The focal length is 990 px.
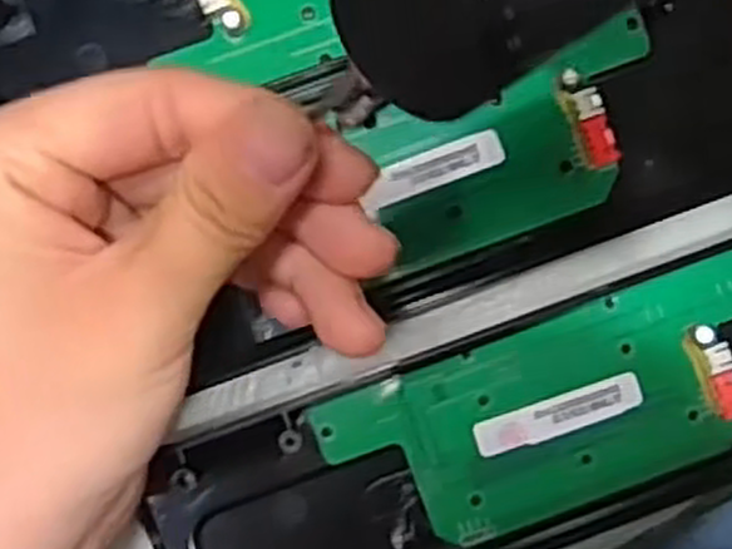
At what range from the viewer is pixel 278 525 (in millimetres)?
286

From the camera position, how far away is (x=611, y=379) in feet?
0.916

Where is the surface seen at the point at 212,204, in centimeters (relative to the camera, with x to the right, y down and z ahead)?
(-2.9, -1.3, 19.5)

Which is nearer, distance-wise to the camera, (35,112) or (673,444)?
(35,112)

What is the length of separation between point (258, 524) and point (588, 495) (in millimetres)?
96

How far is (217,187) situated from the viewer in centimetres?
19.4

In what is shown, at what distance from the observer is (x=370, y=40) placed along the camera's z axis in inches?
6.33

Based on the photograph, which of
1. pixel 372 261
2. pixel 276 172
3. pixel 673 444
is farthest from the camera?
pixel 673 444

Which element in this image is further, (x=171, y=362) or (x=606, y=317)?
(x=606, y=317)

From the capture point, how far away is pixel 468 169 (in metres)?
0.287

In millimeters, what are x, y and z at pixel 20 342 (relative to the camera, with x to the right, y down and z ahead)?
(-64, 13, 192)

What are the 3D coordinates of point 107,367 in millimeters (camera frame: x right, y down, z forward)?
(-49, 18, 194)

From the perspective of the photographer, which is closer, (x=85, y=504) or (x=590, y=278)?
(x=85, y=504)

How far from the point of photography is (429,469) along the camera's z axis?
0.278 metres

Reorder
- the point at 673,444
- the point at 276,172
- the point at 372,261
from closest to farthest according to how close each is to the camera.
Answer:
the point at 276,172 → the point at 372,261 → the point at 673,444

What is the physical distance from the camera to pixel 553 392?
280 millimetres

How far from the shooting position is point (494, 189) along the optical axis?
287mm

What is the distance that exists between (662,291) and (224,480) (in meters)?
0.138

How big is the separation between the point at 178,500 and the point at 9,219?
4.72 inches

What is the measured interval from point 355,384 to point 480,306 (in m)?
0.044

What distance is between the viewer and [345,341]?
0.213m

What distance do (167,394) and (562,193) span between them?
0.137 metres

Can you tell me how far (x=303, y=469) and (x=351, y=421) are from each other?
2.3 centimetres
